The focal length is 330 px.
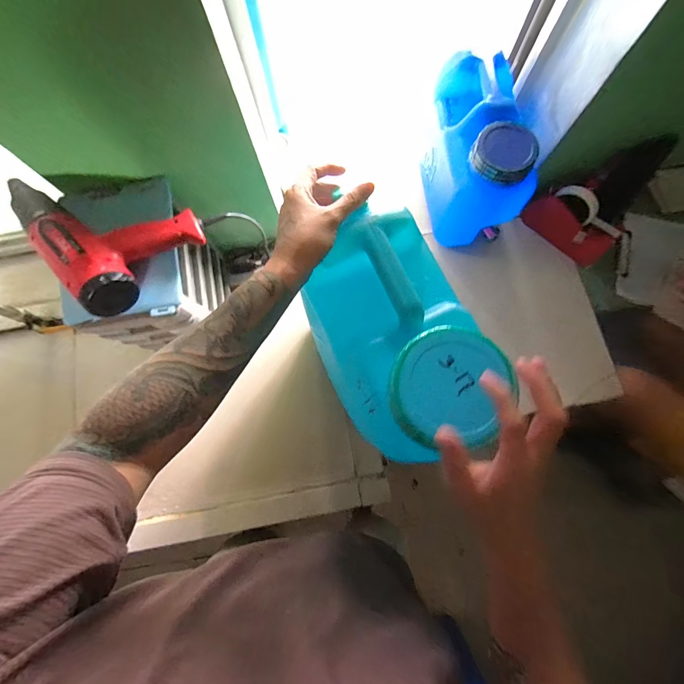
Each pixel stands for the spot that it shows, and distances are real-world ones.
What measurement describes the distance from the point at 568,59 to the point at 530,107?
99 millimetres

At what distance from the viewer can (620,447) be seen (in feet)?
3.590

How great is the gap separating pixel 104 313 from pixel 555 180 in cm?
88.2

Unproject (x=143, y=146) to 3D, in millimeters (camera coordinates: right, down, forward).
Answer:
(-323, -319, 545)

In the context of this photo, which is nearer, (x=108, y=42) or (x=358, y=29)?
(x=108, y=42)

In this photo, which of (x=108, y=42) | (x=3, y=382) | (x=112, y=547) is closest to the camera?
(x=112, y=547)

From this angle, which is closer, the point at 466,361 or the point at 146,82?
the point at 466,361

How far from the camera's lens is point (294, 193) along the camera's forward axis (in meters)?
0.354

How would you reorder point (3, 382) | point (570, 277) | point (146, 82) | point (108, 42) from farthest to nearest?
point (3, 382), point (570, 277), point (146, 82), point (108, 42)

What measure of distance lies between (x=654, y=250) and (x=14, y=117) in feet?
3.784

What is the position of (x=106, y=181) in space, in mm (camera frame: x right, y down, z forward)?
(-380, -260, 541)

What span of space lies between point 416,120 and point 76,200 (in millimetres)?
798

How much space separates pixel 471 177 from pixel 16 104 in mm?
684

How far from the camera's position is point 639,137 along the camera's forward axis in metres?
0.678

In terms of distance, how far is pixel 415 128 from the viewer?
0.891m

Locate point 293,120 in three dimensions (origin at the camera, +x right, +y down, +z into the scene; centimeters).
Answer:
(-12.0, -55.5, 83.7)

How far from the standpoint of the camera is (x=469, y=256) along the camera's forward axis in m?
0.783

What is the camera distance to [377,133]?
89.9 centimetres

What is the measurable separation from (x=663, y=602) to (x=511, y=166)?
138.1 centimetres

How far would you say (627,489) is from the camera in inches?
43.62

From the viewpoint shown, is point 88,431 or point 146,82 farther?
point 146,82

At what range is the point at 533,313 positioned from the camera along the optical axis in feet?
2.469

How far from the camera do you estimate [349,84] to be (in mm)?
835
